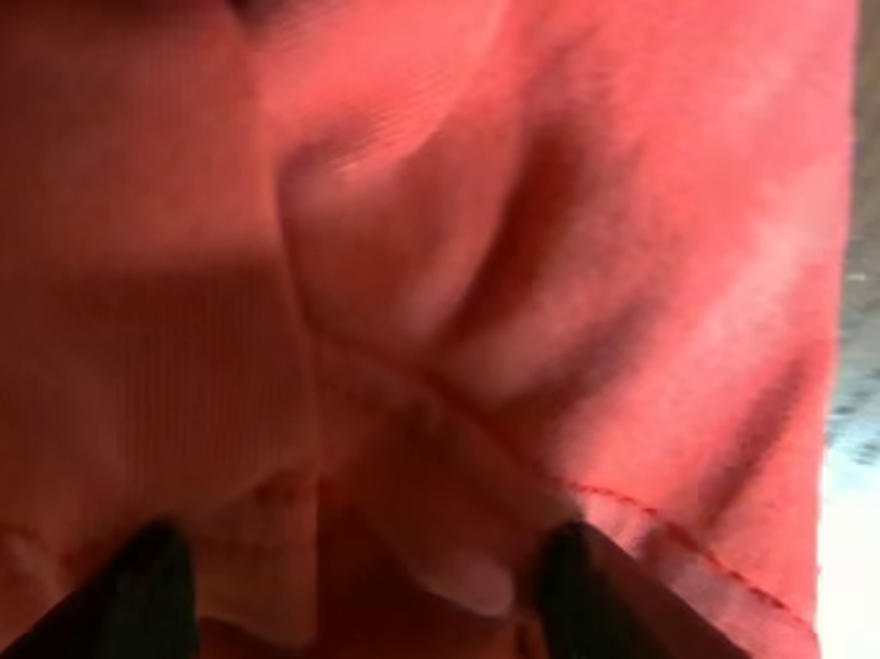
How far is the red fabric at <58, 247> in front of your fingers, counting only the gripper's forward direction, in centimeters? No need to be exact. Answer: around 1 cm
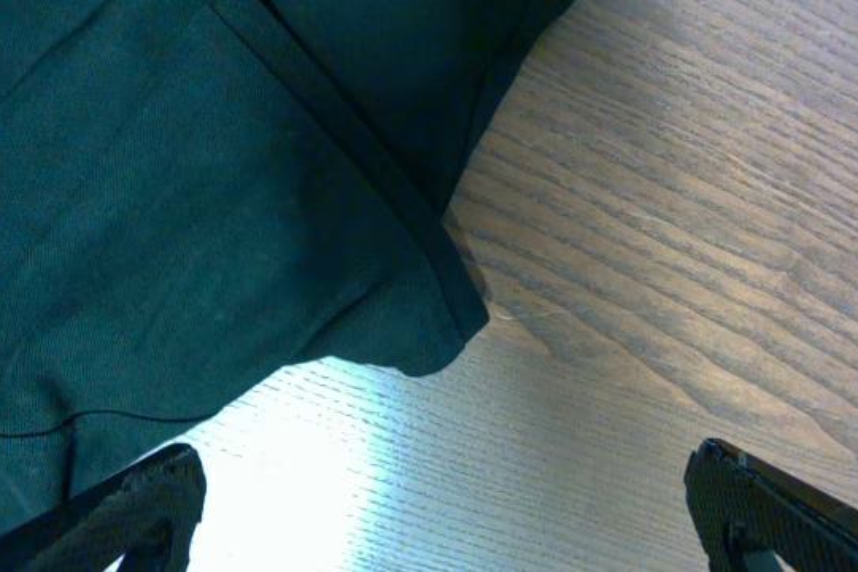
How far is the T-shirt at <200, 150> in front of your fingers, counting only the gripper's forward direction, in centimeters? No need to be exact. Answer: around 11 cm
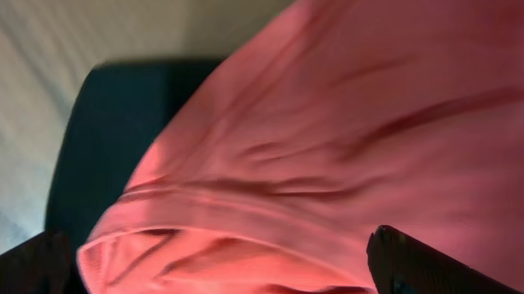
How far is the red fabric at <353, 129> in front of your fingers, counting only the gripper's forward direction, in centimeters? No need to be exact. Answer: around 6 cm
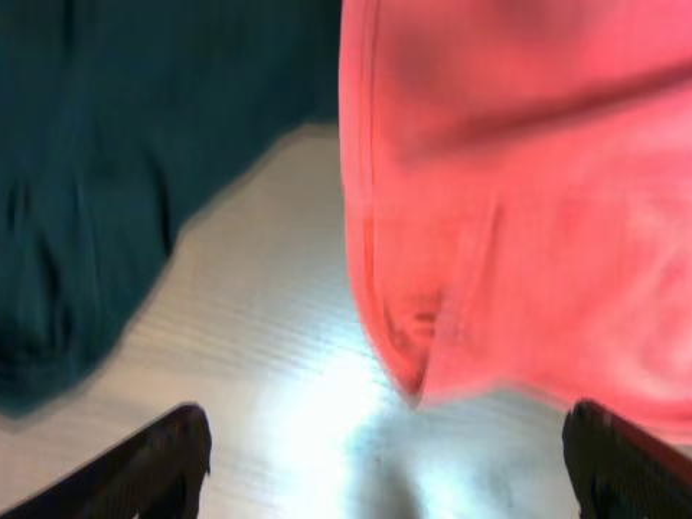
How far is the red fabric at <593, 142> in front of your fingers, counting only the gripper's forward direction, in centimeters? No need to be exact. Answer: around 20 cm
